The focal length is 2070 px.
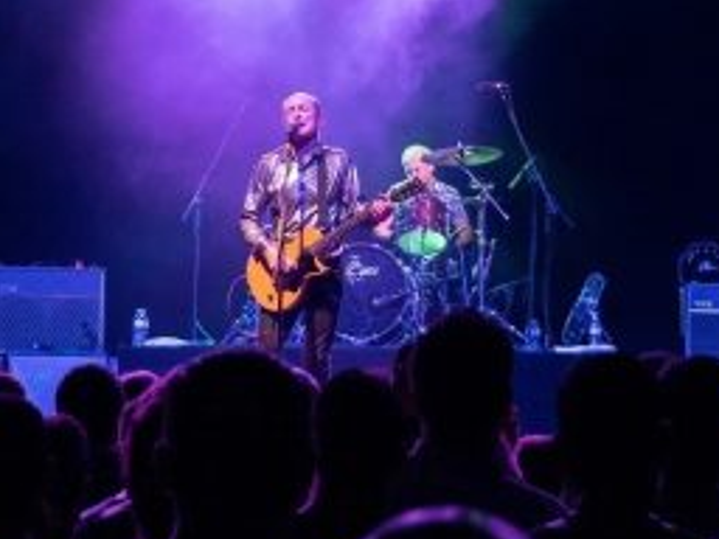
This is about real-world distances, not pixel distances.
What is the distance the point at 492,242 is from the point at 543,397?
317cm

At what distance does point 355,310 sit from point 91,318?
2.20 meters

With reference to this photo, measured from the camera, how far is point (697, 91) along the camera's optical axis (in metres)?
16.2

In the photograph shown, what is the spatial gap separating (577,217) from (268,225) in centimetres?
392

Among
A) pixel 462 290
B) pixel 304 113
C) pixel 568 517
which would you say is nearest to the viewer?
pixel 568 517

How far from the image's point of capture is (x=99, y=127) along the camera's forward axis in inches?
647

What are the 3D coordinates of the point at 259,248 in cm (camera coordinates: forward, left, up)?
(1293, 62, 13)

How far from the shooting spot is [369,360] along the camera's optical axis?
13.1m

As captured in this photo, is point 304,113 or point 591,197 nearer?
point 304,113

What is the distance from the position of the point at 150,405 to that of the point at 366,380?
1.52 feet

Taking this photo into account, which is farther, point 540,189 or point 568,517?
point 540,189

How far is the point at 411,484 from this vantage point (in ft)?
14.4

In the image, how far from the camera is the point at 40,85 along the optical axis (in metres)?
16.3

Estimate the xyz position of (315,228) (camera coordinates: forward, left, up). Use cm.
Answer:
(1287, 27, 25)

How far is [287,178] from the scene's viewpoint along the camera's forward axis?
42.4 feet

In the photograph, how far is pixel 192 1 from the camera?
1635 centimetres

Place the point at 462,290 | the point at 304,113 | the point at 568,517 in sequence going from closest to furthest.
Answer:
the point at 568,517 → the point at 304,113 → the point at 462,290

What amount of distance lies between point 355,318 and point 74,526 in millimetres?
10510

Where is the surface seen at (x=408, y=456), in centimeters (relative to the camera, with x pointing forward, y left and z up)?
(455, -11, -41)

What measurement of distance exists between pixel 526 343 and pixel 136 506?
420 inches

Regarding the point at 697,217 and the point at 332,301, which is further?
the point at 697,217

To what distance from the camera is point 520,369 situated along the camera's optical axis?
41.0 feet

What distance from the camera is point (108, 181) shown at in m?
16.5
